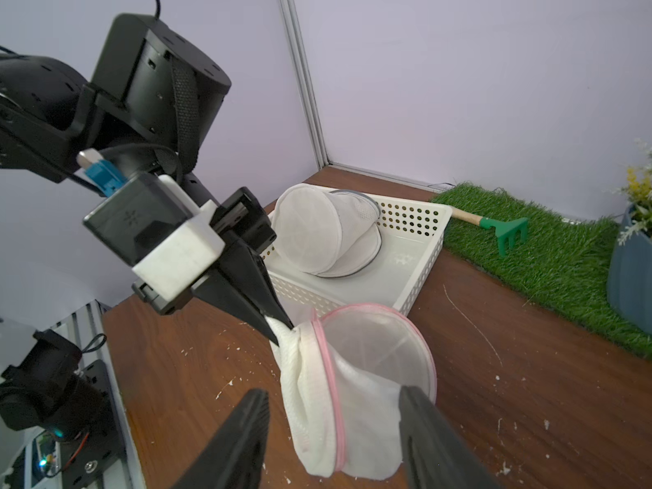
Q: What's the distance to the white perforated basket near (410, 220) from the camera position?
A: Maybe 52.7 centimetres.
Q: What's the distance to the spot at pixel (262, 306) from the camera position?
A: Maybe 19.8 centimetres.
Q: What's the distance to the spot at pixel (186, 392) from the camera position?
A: Maybe 42.1 centimetres.
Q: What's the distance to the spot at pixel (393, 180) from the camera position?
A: Maybe 78.6 centimetres.
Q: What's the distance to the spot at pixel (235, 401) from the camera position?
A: Maybe 39.2 centimetres.
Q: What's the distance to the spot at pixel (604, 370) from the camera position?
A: Maybe 32.3 centimetres.
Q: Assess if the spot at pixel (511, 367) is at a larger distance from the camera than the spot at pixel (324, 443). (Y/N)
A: Y
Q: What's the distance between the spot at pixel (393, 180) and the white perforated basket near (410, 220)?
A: My estimate is 29.1 centimetres.
